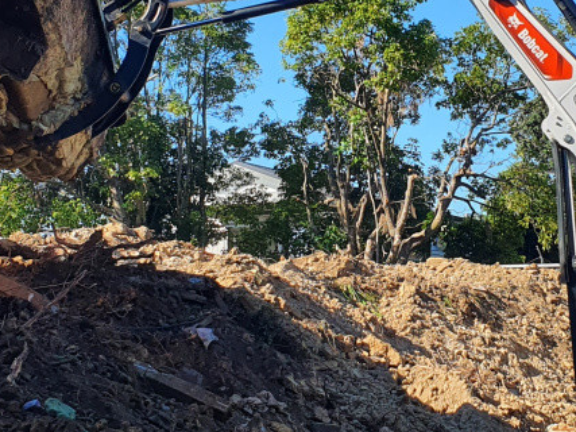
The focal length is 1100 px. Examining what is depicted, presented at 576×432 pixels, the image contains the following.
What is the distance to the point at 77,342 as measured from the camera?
7875 mm

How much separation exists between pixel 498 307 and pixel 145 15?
10.0 m

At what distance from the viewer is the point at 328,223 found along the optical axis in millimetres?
23132

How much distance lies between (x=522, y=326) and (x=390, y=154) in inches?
268

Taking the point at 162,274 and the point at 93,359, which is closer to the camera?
the point at 93,359

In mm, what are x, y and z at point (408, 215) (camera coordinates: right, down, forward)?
(2379, -12, 21689)

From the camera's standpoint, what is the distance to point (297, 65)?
69.5ft

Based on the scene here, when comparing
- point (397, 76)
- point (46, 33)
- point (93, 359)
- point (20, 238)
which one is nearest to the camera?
point (46, 33)

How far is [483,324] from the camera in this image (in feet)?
46.2

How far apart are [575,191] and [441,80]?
14.1 meters

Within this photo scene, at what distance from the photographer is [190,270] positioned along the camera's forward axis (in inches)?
431

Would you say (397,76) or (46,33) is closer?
(46,33)

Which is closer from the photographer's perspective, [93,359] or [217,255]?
[93,359]

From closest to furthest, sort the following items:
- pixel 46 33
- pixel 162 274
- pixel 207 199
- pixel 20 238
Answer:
1. pixel 46 33
2. pixel 162 274
3. pixel 20 238
4. pixel 207 199

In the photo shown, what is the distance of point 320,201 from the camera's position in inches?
906

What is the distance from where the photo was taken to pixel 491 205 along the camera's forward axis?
20.8m

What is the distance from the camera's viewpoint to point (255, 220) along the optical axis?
2296cm

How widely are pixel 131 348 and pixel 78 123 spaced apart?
2.47 m

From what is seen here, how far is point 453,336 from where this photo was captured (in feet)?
42.1

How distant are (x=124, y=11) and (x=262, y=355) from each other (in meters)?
3.70

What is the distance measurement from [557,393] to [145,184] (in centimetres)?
1032

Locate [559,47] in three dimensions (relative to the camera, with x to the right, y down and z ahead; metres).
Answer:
(1.57, -0.97, 6.24)

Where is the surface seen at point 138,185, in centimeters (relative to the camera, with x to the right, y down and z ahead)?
(-280, -59, 2158)
